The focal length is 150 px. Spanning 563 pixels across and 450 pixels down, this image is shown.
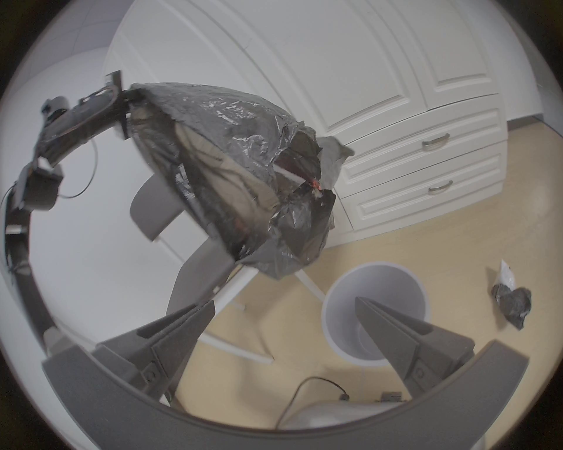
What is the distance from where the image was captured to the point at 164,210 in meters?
0.53

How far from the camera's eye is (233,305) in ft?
2.89

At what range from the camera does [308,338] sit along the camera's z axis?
497 mm

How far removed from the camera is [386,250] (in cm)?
56.8

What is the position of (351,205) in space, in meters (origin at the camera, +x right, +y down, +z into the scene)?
(0.284, -0.084, 0.575)

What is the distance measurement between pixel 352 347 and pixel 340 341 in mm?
96

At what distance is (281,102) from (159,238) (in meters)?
0.72

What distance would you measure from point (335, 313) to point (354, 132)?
52.2 centimetres

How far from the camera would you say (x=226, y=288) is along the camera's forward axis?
344 millimetres

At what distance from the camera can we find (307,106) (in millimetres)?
383

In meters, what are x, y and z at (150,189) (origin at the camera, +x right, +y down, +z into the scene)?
(-0.545, -0.151, 0.497)

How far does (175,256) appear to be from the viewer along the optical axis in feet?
1.98

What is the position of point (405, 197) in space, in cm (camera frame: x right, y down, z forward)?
(47.9, -11.1, 47.8)

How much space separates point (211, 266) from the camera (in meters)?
0.37

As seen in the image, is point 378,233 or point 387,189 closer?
point 387,189

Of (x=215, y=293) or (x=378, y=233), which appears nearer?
(x=215, y=293)

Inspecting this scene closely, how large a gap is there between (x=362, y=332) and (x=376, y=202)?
18.82 inches

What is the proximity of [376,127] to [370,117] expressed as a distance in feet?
0.12

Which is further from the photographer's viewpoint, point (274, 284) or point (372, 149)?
point (274, 284)

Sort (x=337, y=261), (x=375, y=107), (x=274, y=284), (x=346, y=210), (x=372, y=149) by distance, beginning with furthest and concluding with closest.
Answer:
1. (x=274, y=284)
2. (x=337, y=261)
3. (x=346, y=210)
4. (x=372, y=149)
5. (x=375, y=107)

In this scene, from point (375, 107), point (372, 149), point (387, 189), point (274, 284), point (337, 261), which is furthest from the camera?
point (274, 284)

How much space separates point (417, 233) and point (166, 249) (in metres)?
1.10

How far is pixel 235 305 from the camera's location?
0.80 metres
